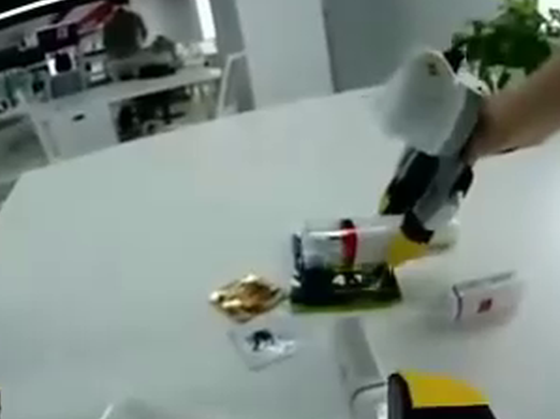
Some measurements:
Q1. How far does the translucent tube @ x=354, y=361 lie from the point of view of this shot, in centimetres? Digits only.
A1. 29.4

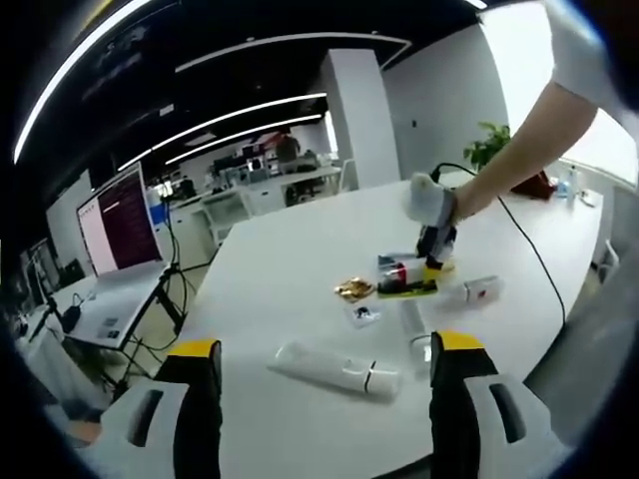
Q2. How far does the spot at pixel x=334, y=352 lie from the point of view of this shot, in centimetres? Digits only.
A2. 28.8

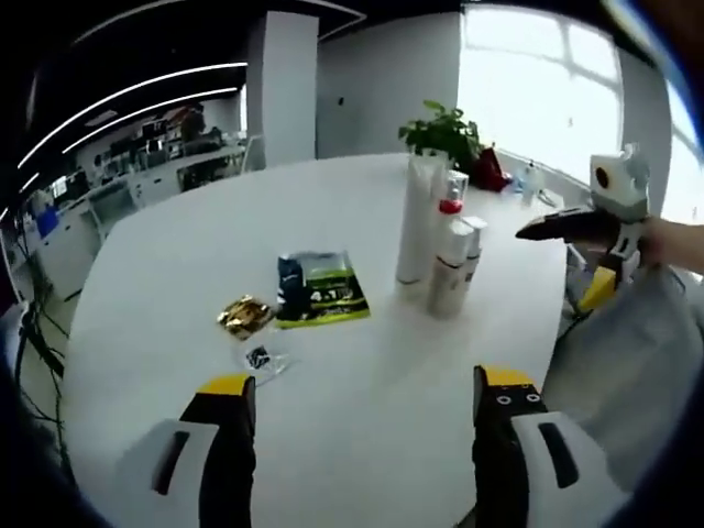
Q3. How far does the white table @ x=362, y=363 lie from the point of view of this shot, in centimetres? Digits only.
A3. 23.3

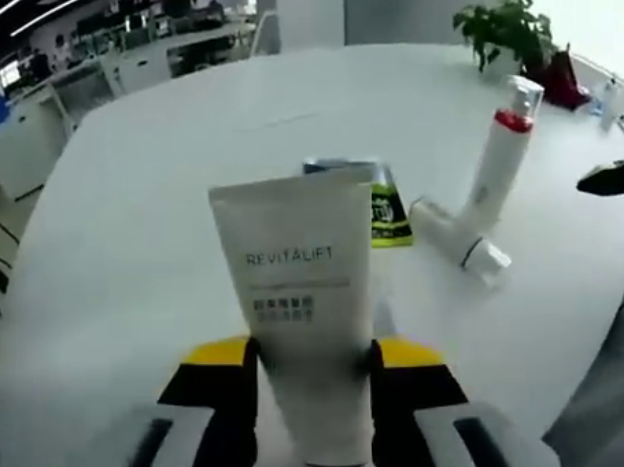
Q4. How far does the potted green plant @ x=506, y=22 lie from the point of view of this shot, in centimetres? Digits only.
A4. 55.3

